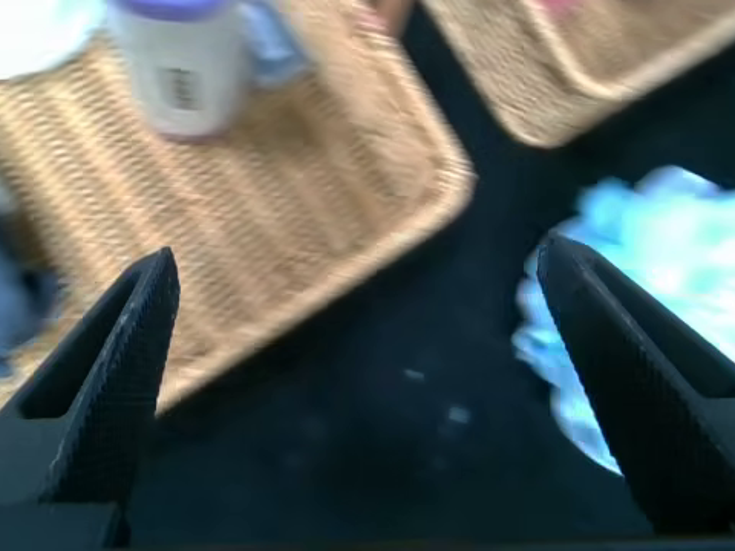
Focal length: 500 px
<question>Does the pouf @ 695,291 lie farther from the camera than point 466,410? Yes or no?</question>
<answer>no</answer>
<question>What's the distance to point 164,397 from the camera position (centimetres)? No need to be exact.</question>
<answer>Around 19 centimetres.</answer>
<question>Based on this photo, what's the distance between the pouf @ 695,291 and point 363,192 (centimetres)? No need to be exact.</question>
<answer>Approximately 17 centimetres.</answer>
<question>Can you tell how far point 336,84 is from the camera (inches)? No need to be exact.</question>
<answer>Approximately 11 inches.</answer>
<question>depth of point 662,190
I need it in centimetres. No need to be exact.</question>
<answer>It's roughly 25 centimetres from the lens.</answer>
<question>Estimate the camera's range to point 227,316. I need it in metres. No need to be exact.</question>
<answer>0.26 metres.</answer>
